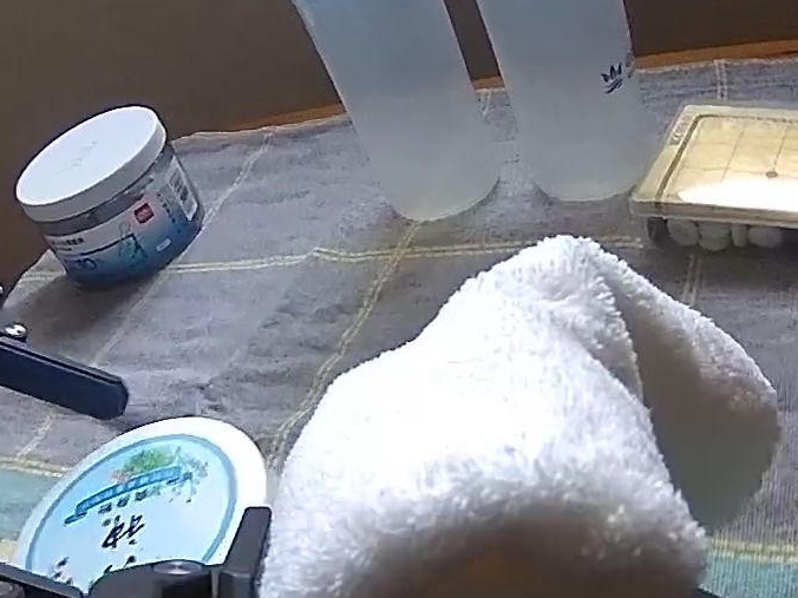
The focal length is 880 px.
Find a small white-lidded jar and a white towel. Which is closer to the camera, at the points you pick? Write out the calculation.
Small white-lidded jar: at (113, 202), depth ≈ 49.8 cm
White towel: at (527, 467), depth ≈ 7.8 cm
Depths: 7.8 < 49.8
Closer: white towel
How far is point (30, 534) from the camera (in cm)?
29.0
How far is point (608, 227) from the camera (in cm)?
39.1
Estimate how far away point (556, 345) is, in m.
0.09
